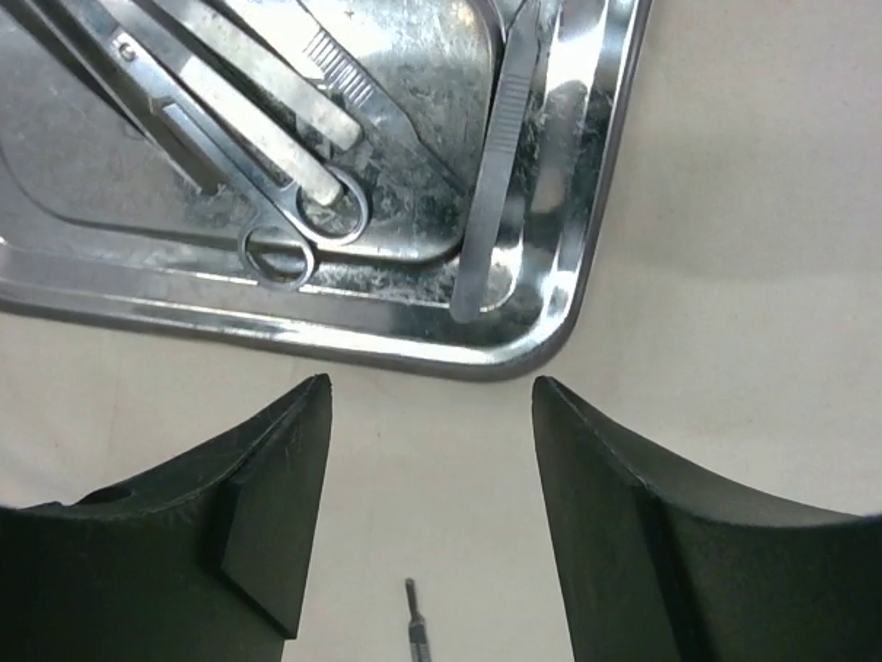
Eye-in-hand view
Prompt: Left or right of the gripper: the tray seen at 79,225? Tell me briefly.
Response: The tray seen at 79,225? left.

Prompt: If the hand keeps moving straight where it points, how far until the fingertips are level with the tray seen at 79,225? Tell me briefly.
Response: Roughly 8.2 centimeters.

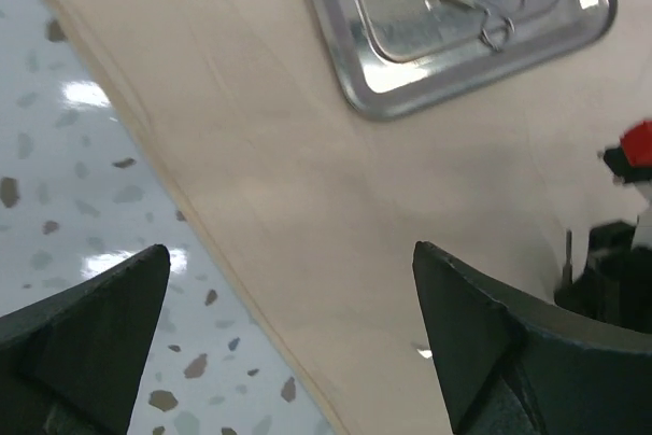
Prompt: Left or right of the gripper: the tray seen at 407,50? Tell me briefly.
Response: The tray seen at 407,50? right.

Prompt: If the hand keeps moving straight where it points, how far until the fingertips are level with the tray seen at 407,50? Tell me briefly.
Response: Roughly 20.4 centimeters.

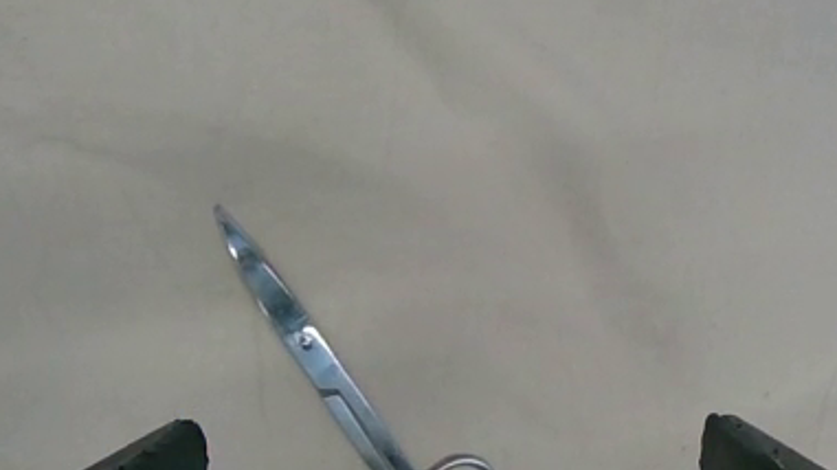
Prompt: Left or right of the gripper: the cloth seen at 642,95? Tell me briefly.
Response: The cloth seen at 642,95? right.

Prompt: If the hand keeps moving straight where it points, how far until the fingertips are level with the cloth seen at 642,95? Tell me briefly.
Response: Roughly 15.0 centimeters.

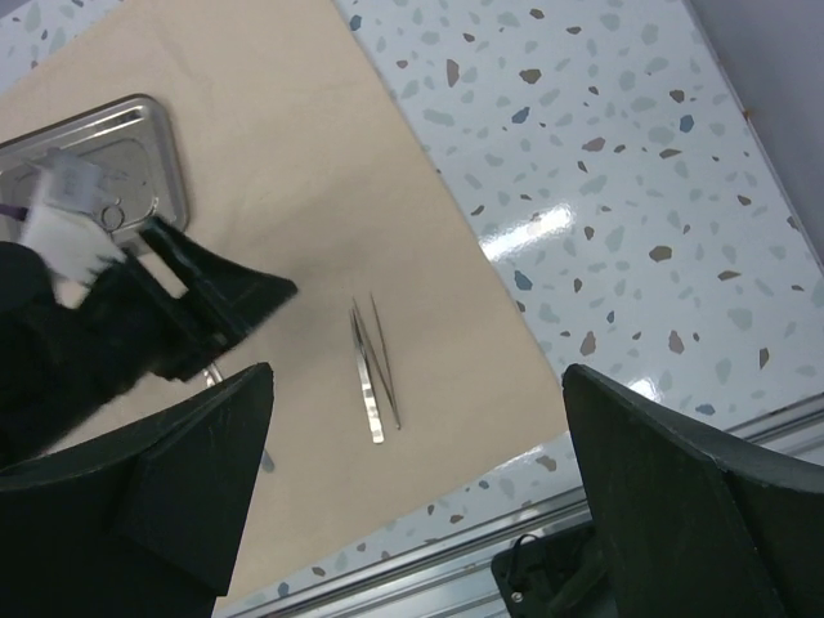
Prompt: Left or right of the gripper: the tweezers seen at 362,359? Tell me briefly.
Response: The tweezers seen at 362,359? left.

Prompt: If the hand keeps moving straight where it points, how far until the fingertips are level with the tweezers seen at 362,359? Tell me briefly.
Response: Roughly 19.8 centimeters.

